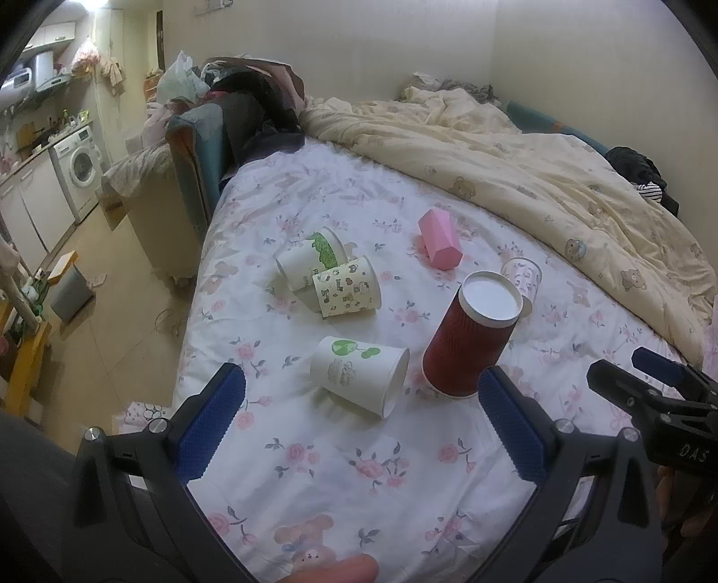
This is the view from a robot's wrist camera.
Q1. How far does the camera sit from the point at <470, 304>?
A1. 21.4 centimetres from the camera.

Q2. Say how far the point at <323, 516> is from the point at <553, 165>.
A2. I get 103.1 centimetres.

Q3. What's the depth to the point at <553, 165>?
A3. About 68.2 centimetres.

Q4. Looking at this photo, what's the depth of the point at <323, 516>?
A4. About 17.7 centimetres.

